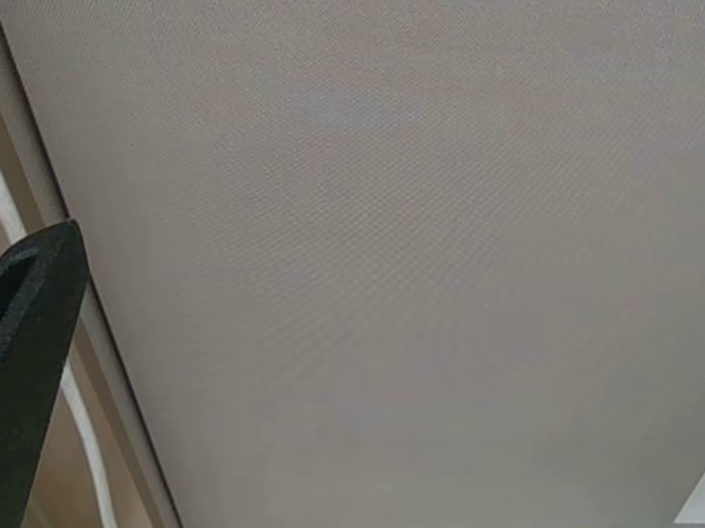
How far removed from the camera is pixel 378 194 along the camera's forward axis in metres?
0.424

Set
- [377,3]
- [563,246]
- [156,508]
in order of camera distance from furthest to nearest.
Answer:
[156,508] > [563,246] > [377,3]

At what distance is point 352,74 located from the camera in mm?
370

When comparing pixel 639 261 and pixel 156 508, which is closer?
pixel 639 261

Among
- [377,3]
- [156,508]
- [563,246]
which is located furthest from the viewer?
[156,508]

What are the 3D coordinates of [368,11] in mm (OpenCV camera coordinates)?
(6, -101, 346)

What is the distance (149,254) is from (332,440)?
0.721 ft

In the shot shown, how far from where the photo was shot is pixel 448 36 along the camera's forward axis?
35.5cm

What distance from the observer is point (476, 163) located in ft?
1.336

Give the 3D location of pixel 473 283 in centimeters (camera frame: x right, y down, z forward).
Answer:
(6.6, 1.1, 47.4)

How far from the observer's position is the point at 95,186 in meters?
0.421

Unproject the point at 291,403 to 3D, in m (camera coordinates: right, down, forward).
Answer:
(-0.042, 0.094, 0.573)

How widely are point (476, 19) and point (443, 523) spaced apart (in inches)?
19.09

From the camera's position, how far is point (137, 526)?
2.066ft

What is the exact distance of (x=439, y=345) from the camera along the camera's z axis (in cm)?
51.9

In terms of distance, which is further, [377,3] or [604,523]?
[604,523]

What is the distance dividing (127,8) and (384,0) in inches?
4.04

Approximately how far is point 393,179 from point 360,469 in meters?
0.298

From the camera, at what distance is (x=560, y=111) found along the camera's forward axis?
38.3 cm

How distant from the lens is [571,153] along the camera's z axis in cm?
40.2

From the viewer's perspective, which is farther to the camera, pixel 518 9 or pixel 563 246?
pixel 563 246

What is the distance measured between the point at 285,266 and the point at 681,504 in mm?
404

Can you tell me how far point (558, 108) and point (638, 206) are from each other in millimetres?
77
